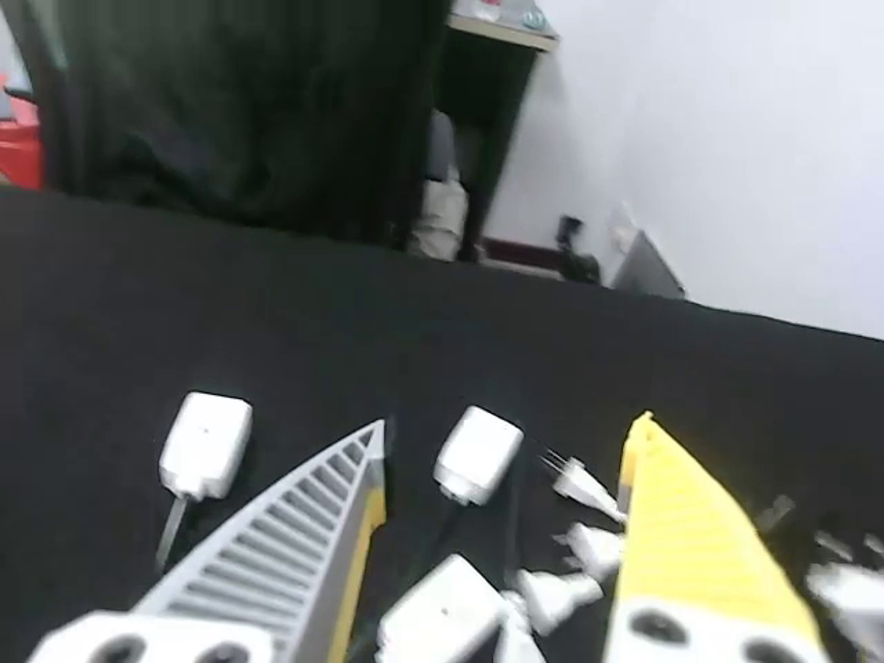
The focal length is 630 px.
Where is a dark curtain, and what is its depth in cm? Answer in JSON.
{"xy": [250, 97], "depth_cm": 55.6}
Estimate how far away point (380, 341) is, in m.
0.408
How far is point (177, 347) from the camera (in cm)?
36.5
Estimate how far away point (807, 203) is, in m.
0.867
